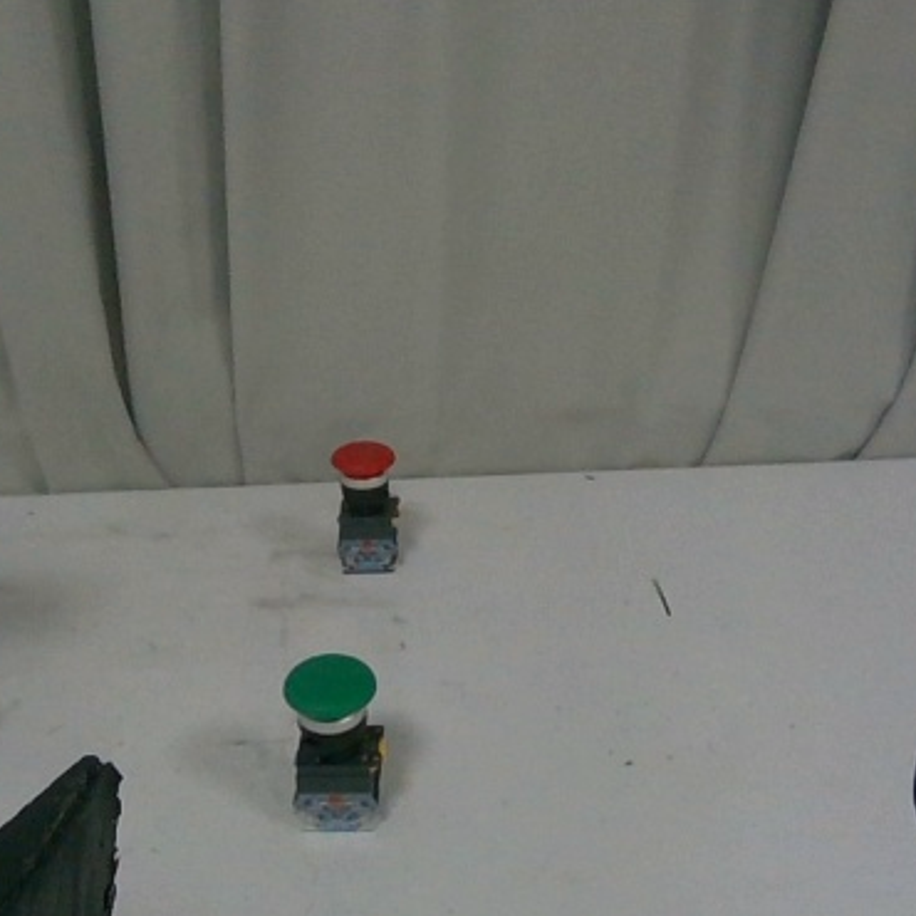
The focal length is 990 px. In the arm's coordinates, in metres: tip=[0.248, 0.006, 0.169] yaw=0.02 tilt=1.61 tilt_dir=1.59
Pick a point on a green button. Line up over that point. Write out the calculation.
Green button: pixel (330, 687)
Going straight down, the gripper lands: below the image
Gap right in the image ≈ -0.043 m
Gap up in the image ≈ 0.250 m
Image right, in the arm's axes = (cos(yaw), sin(yaw)) = (cos(0.02), sin(0.02)) = (1.000, 0.020)
Image up, in the arm's axes = (-sin(yaw), cos(yaw)) = (-0.020, 1.000)
Move = gap right × image right + gap up × image up = -0.043 × (1.000, 0.020) + 0.250 × (-0.020, 1.000) = (-0.048, 0.249) m
Goal = tip + move = (0.248, 0.006) + (-0.048, 0.249) = (0.200, 0.255) m
Distance to move = √((-0.048)² + 0.249²) = 0.254 m
Already lined up (within 0.02 m)? 0.254 ≥ 0.02, so no
